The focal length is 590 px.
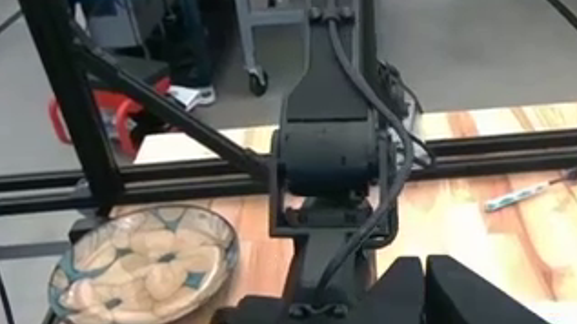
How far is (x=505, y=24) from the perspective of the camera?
3292 millimetres

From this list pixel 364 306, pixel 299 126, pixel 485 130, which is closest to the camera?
pixel 364 306

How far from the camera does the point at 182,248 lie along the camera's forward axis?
0.758m

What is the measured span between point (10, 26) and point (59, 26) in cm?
375.3

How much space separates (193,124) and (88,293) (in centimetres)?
24.0

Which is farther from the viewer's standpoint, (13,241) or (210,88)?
(210,88)

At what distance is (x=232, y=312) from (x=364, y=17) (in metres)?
0.260

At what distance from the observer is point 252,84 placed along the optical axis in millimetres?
2849

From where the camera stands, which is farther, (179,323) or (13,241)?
(13,241)

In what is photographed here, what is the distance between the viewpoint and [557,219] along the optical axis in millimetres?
705

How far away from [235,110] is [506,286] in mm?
2189

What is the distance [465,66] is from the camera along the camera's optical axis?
2906 millimetres

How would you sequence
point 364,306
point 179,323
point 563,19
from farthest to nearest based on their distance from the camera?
point 563,19, point 179,323, point 364,306

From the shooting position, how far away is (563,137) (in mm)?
822

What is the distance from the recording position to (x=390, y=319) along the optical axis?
0.075 m

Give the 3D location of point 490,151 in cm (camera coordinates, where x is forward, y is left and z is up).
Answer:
(83.4, -29.6, 1.5)

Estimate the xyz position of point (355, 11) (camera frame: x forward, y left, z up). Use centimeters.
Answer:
(42.5, -5.0, 10.8)

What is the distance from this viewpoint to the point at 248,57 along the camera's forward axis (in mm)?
2832

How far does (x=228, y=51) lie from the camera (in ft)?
10.771

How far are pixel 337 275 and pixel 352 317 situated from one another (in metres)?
0.283

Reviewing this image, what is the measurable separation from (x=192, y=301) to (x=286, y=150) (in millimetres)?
333

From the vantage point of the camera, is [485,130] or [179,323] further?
[485,130]

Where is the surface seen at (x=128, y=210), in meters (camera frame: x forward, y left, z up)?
(0.848, 0.218, -0.068)
